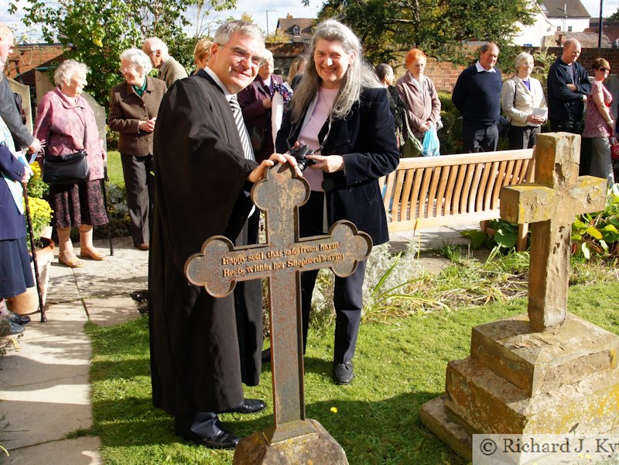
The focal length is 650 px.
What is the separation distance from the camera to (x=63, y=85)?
563cm

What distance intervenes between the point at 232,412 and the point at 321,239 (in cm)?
144

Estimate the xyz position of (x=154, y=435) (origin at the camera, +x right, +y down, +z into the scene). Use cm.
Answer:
(-75, 98, 314)

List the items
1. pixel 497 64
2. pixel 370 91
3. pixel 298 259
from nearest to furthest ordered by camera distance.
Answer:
pixel 298 259
pixel 370 91
pixel 497 64

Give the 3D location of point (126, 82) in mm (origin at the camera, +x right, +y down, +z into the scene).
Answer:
(-1789, -1464, 6334)

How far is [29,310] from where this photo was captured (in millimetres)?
4689

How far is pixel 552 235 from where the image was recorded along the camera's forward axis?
2.82 m

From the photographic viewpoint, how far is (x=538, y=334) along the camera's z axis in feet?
9.49

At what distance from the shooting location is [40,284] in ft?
14.9

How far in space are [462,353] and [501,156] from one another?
103 inches

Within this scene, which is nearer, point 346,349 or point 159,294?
point 159,294

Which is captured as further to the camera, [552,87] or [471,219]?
[552,87]

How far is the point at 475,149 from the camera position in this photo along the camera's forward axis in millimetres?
7819

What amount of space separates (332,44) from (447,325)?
221cm

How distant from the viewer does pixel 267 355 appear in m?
3.96

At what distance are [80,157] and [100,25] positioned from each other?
763cm

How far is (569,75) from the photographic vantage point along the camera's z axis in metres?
8.68

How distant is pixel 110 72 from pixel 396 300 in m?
9.56

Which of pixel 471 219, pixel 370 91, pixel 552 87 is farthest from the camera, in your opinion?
pixel 552 87

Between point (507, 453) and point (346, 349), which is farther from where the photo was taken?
point (346, 349)

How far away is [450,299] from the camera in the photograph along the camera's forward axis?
507 centimetres

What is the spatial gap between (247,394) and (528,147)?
20.4 feet

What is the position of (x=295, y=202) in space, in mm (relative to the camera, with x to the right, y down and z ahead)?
(-47, -104, 2271)
